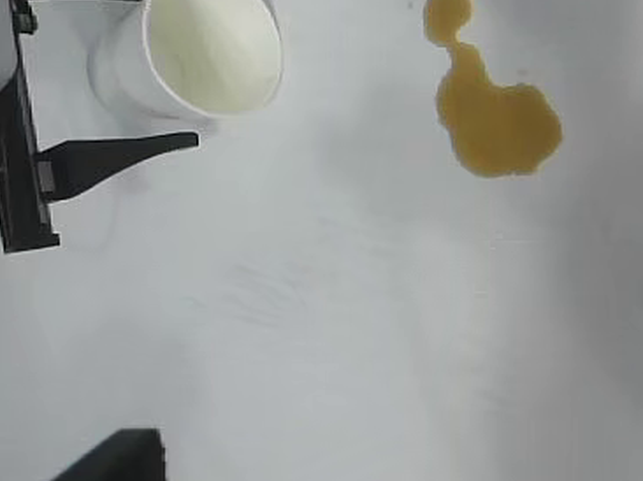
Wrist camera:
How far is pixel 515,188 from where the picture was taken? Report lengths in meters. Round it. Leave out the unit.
0.35
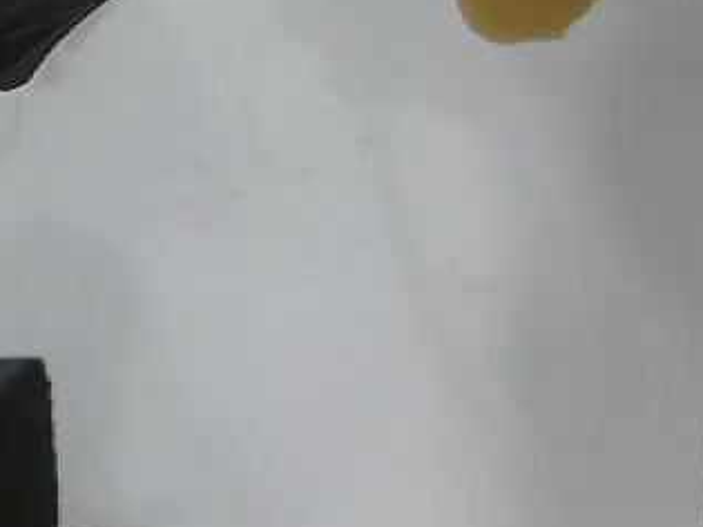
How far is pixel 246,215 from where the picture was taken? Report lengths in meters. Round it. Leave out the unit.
0.44
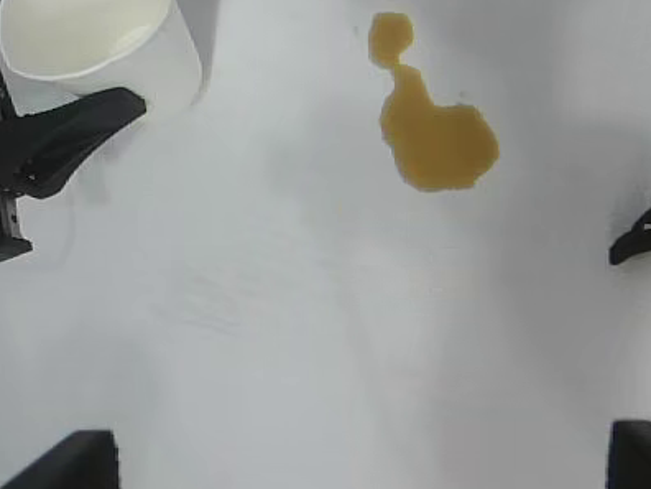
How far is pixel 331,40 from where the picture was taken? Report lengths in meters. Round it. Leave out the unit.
0.40
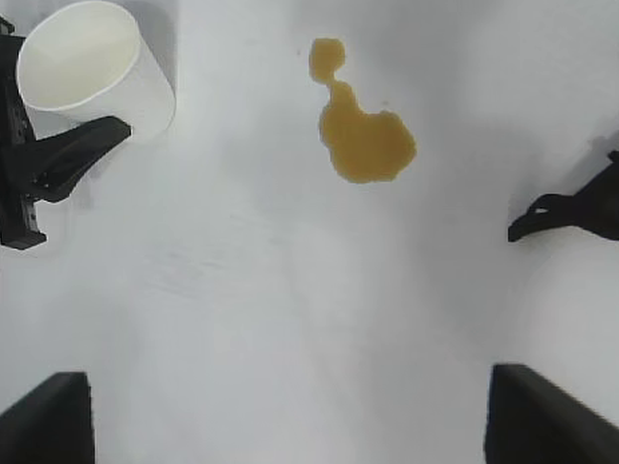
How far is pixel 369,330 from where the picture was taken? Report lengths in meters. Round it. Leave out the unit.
0.37
